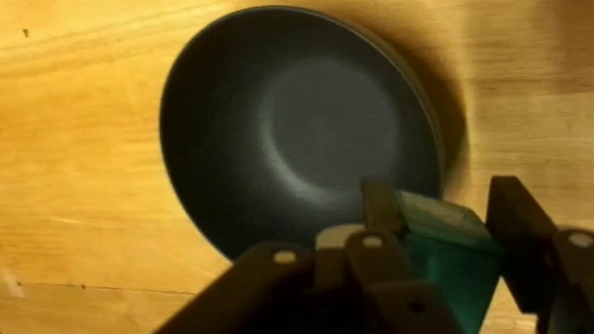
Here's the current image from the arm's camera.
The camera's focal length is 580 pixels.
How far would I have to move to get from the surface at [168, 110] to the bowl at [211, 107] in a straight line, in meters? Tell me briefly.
That's roughly 0.029 m.

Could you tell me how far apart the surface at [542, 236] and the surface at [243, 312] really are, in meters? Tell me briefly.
Just about 0.071 m.

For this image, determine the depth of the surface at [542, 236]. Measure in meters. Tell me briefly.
Its depth is about 0.128 m.

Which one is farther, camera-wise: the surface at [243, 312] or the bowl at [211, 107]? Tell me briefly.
The more distant is the bowl at [211, 107].

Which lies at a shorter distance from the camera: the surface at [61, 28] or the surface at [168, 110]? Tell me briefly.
The closer one is the surface at [168, 110].

